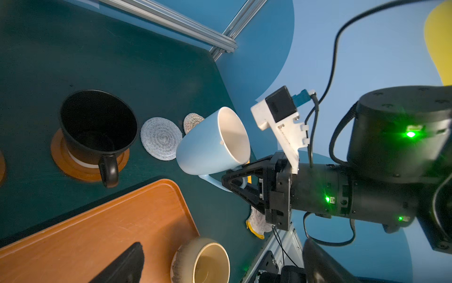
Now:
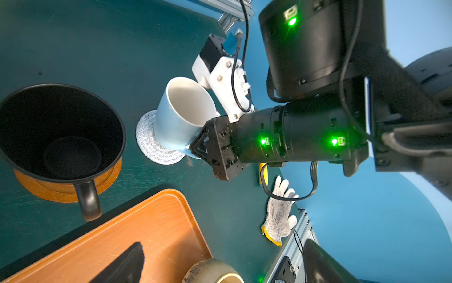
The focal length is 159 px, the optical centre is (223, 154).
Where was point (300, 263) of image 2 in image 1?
[283, 259]
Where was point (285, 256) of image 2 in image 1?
[268, 250]
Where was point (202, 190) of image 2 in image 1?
[193, 184]
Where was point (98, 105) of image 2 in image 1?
[119, 107]
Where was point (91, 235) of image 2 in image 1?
[103, 208]
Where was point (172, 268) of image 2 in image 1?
[166, 245]
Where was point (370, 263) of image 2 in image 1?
[346, 257]
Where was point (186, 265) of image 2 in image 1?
[178, 243]
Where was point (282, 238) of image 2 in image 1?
[265, 233]
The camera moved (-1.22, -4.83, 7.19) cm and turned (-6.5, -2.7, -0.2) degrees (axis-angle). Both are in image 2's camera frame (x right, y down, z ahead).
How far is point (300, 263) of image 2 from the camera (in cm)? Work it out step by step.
Same point in image 1: (283, 259)
Lens distortion: small, but non-square pixels can throw off triangulation
Estimated depth ≈ 51.6 cm
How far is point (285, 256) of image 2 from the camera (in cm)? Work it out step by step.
Same point in image 1: (268, 250)
Lens distortion: small, but non-square pixels can throw off triangulation
Estimated depth ≈ 47.0 cm
